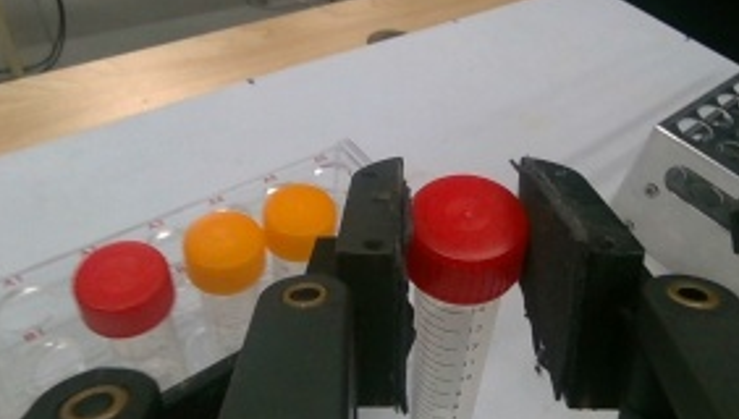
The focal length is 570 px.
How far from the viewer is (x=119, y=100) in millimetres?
409

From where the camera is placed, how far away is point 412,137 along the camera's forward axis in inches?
14.97

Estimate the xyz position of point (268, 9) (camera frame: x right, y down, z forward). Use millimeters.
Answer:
(-324, -649, 1848)

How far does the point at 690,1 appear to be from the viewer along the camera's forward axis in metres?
0.99

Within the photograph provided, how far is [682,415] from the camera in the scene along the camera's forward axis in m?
0.06

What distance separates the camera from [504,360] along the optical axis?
0.892 feet

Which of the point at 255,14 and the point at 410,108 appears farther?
the point at 255,14

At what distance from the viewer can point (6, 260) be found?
0.28 metres

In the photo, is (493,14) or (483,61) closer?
(483,61)

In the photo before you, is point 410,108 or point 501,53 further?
point 501,53

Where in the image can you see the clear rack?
(6,328)

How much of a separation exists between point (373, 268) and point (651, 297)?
3.6 centimetres

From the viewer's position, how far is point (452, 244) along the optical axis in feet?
0.31

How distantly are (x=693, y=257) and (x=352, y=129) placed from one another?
220 mm

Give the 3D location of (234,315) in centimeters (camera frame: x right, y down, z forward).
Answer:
(-3.7, 2.9, 16.1)

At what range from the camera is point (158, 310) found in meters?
0.13
